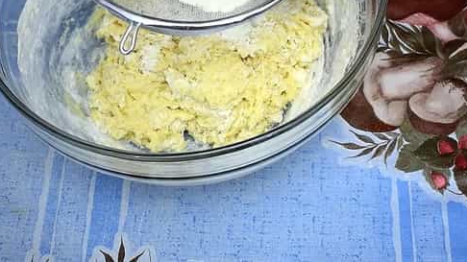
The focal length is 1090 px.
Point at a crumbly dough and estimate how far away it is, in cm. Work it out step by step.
Position in the image: (206, 77)
Edge pixels: (90, 107), (323, 48)
Span in the image = √((323 − 90)² + (107 − 48)²) = 240 px
Actual span ≈ 15.4 cm
Depth = focal length × actual span ÷ span in the image = 1090 × 15.4 ÷ 240 = 69.9 cm
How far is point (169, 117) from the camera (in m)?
0.69
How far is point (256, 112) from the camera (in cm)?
69.2
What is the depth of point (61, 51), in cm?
73.1
